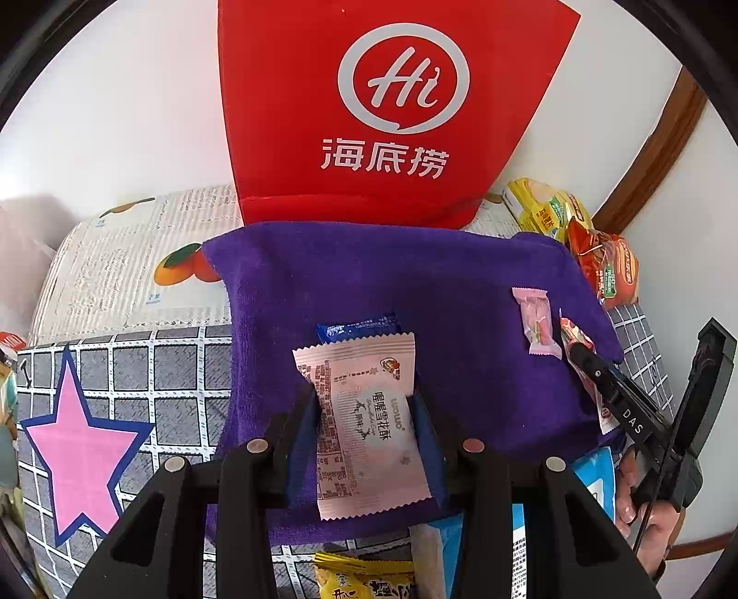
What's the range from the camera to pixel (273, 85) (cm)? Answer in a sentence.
The camera sees pixel (273, 85) at a depth of 11.8 cm.
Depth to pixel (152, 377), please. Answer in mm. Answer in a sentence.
From the lens, pixel (152, 377) is about 162 mm away.
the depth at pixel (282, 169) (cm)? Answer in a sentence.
The camera sees pixel (282, 169) at a depth of 18.0 cm.
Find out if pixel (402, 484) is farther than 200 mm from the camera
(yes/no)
no
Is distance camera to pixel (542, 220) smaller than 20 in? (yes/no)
yes
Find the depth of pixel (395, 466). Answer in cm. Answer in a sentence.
Measured from the camera, pixel (395, 466) is 10.2 cm away.
